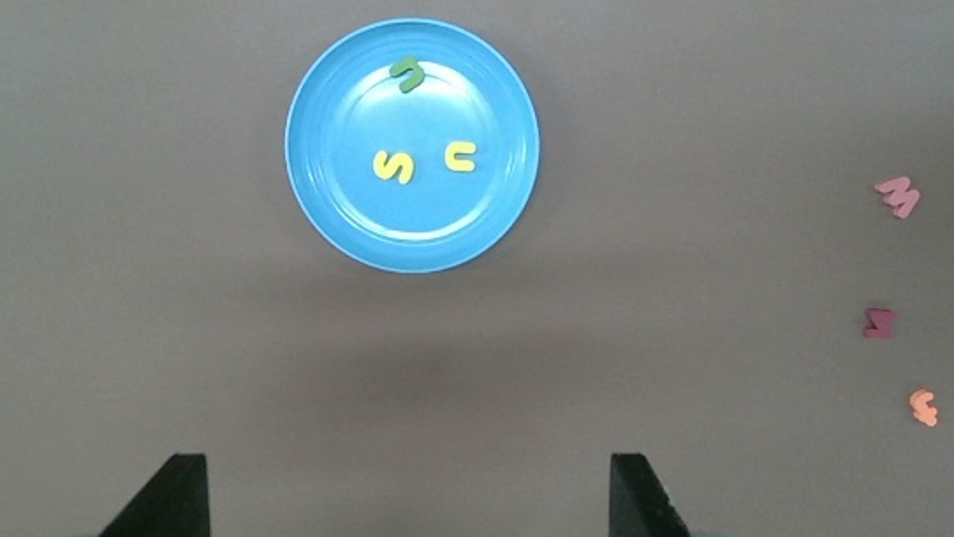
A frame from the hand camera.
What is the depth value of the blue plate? Roughly 0.546 m.
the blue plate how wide My estimate is 0.198 m.
